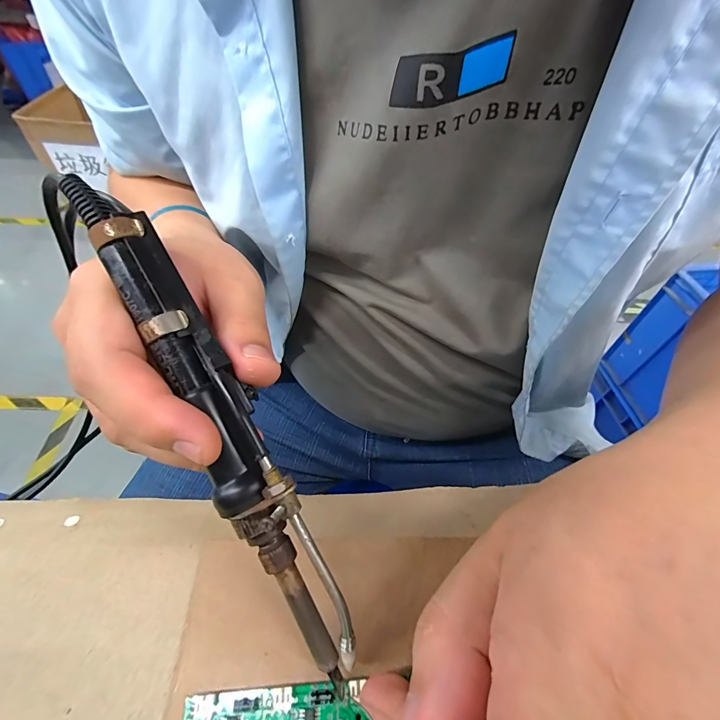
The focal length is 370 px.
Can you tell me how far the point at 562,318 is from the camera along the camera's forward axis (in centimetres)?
20.1

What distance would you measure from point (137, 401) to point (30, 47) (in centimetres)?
287.2

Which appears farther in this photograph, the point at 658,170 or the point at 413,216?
the point at 413,216

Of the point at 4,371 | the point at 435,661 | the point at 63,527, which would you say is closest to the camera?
the point at 435,661

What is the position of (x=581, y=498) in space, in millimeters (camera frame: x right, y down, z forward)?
(65, 41, 108)

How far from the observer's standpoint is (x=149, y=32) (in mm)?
188

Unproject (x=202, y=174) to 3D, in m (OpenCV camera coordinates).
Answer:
(-0.103, -0.121, 0.242)

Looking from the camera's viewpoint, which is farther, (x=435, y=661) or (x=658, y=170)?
(x=658, y=170)

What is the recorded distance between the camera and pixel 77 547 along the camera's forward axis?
176 mm

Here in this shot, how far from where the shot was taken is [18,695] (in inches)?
5.61

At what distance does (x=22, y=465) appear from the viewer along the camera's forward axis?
0.922 metres

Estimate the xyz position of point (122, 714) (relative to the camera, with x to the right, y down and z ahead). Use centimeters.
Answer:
(-9.0, 13.5, 14.1)

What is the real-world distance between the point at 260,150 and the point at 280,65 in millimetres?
38

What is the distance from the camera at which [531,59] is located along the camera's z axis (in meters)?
0.156

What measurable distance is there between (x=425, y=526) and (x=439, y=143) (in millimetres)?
192

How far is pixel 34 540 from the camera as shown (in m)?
0.177

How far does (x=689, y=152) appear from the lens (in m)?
0.143

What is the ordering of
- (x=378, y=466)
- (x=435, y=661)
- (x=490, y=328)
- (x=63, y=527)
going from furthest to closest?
(x=378, y=466) → (x=490, y=328) → (x=63, y=527) → (x=435, y=661)

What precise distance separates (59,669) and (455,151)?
0.287m

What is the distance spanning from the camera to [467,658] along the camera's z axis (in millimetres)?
96

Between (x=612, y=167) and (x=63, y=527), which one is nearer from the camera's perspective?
(x=612, y=167)

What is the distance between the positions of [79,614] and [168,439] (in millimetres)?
109
